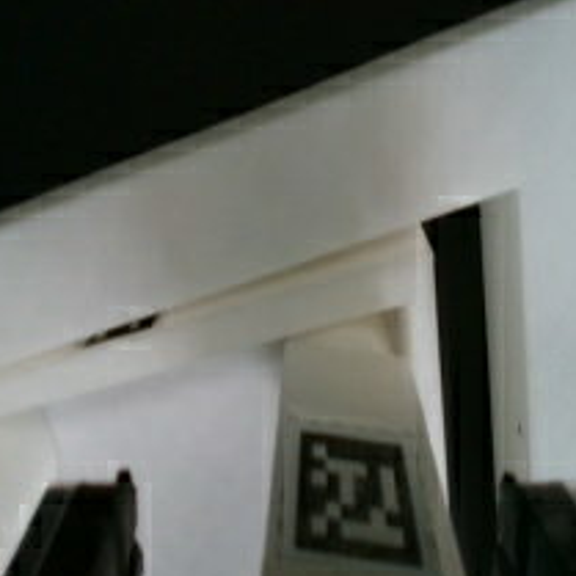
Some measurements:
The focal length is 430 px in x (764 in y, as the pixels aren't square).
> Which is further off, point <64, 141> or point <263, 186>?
point <64, 141>
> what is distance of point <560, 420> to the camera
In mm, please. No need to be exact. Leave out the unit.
103
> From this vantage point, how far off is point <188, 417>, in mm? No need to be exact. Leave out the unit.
140
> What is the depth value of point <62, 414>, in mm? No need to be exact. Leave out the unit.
143
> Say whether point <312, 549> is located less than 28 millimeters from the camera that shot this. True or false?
false
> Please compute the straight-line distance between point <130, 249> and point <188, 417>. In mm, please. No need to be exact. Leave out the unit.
46
